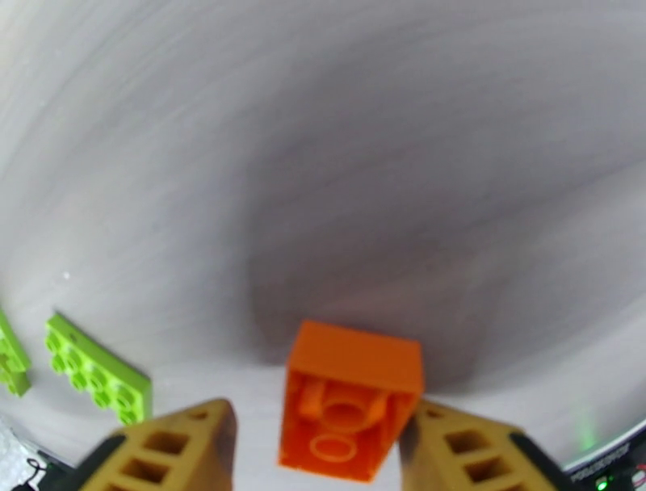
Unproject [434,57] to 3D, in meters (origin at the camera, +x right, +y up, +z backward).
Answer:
(0.025, 0.042, -0.062)

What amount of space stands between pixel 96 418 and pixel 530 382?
0.233 metres

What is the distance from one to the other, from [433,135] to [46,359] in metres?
0.233

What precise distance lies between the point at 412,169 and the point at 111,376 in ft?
0.444

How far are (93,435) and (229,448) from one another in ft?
0.619

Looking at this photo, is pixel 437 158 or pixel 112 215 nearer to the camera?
pixel 437 158

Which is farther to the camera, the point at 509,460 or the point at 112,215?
the point at 112,215

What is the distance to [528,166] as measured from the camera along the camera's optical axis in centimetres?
6.6

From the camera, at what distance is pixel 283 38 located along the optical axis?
2.60 inches

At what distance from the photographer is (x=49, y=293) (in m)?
0.117

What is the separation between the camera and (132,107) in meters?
0.078

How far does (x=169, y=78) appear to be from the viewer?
74mm

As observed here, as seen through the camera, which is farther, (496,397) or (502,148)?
(496,397)

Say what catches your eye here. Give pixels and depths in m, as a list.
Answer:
- orange lego (351, 404): 0.077 m

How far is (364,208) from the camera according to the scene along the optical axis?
3.06 inches

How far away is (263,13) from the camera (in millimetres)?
64

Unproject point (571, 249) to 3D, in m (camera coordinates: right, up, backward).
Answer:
(0.067, 0.000, -0.070)

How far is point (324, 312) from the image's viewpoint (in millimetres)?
90
